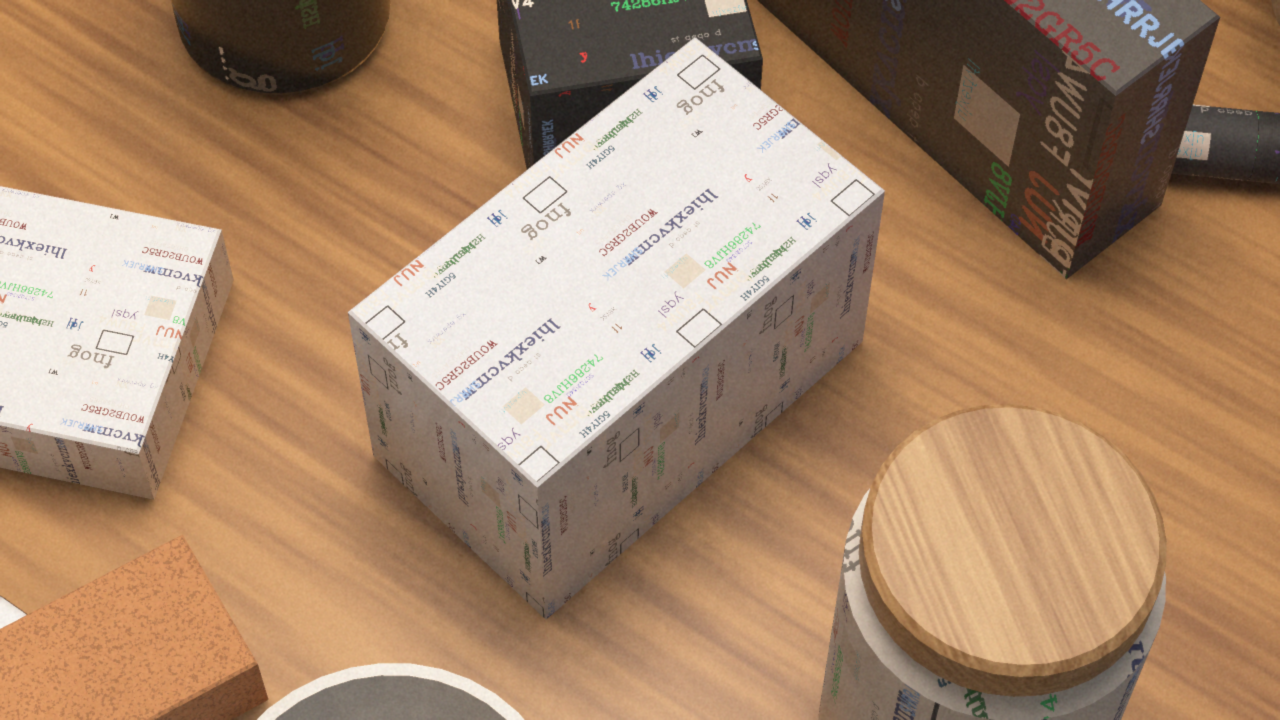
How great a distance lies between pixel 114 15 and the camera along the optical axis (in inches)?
32.17

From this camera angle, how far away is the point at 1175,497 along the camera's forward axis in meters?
0.73

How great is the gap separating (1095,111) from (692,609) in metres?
0.17

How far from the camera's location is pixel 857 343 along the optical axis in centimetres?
75.5

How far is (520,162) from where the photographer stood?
0.79 m

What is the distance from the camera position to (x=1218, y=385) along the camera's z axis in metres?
0.75

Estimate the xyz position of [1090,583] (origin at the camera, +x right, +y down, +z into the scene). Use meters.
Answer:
(0.100, 0.050, 0.582)

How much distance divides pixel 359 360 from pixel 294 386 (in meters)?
0.07

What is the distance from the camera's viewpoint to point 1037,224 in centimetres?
76.3

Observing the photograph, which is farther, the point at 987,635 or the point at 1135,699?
the point at 1135,699

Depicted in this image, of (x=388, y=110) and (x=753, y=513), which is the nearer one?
(x=753, y=513)

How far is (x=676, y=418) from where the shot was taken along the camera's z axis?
686 mm

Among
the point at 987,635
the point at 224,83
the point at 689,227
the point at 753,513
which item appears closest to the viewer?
the point at 987,635

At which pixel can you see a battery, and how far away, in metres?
(1230, 145), 0.771 metres

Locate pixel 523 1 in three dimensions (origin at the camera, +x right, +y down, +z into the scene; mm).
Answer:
(-33, -101, 743)

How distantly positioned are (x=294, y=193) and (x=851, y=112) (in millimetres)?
170

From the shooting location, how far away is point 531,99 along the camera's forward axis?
72.8 centimetres

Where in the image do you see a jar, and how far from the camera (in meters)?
(997,576), 0.583 meters

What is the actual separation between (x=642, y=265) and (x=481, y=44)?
161 millimetres
